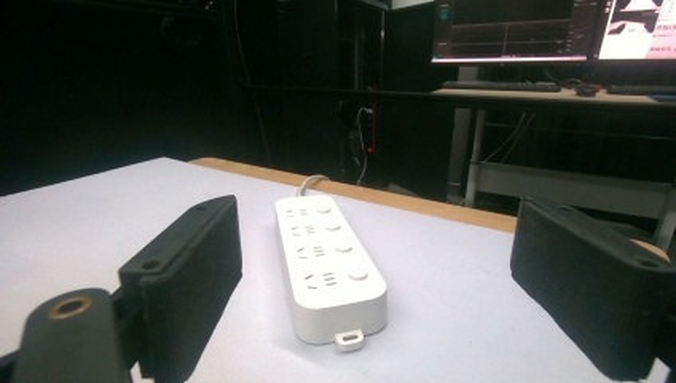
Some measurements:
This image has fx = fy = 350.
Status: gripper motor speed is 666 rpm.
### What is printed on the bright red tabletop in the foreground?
The tabletop covering is white, not red.

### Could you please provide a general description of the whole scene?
A power strip with its cord trailing behind it lies on a table between two dark gripper fingers. In the dim background, a desk holds monitors and a keyboard, and some cables hang nearby.

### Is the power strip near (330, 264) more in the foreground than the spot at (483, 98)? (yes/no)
Yes

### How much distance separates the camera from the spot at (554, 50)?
54.8 in

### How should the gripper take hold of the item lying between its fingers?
It should grip the item gently across its narrow sides and avoid pulling on the attached cord.

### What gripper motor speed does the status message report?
666 rpm

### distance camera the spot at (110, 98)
46.0 in

